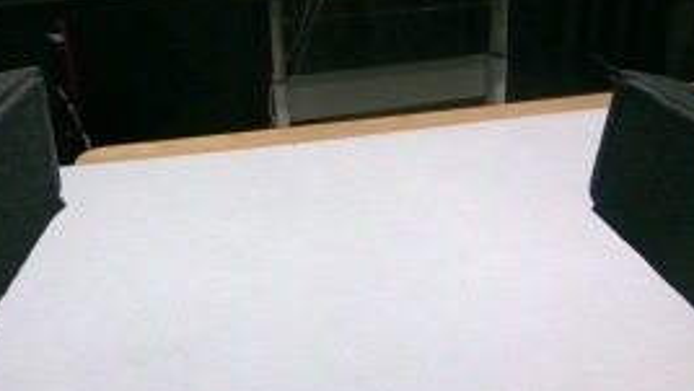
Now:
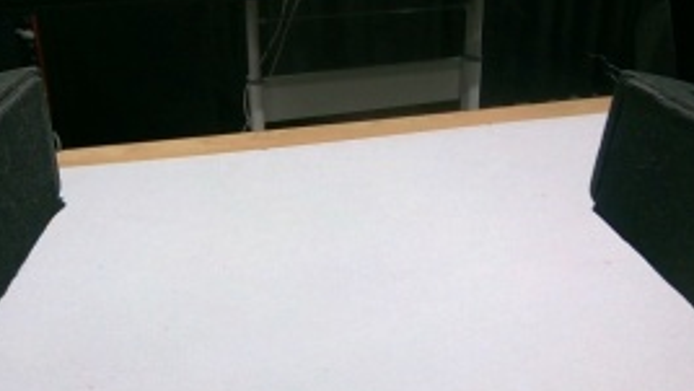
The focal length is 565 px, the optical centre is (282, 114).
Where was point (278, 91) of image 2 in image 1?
[303, 91]
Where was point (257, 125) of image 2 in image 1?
[282, 123]
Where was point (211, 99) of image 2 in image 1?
[236, 99]
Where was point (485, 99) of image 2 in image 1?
[512, 95]
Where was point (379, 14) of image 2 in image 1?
[402, 12]
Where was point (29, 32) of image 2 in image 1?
[58, 36]
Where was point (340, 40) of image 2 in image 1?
[364, 38]
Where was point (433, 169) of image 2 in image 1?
[457, 162]
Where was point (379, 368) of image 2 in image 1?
[405, 346]
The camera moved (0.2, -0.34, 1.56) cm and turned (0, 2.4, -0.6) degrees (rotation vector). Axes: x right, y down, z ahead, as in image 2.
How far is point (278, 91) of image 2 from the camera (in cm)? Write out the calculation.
Match in image 1: (303, 91)
Lens distortion: small
With the camera's turn undone = (303, 91) rotated by (0, -2.4, 0.6) degrees = (280, 91)
Disparity in x = 280 − 278 = 2 px, too small to triangulate
Depth ≈ 202.4 cm
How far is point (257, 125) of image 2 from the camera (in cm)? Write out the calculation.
Match in image 1: (282, 123)
Lens distortion: small
With the camera's turn undone = (282, 123) rotated by (0, -2.4, 0.6) degrees = (258, 123)
Disparity in y = 123 − 125 = -2 px, too small to triangulate
Depth ≈ 193.6 cm
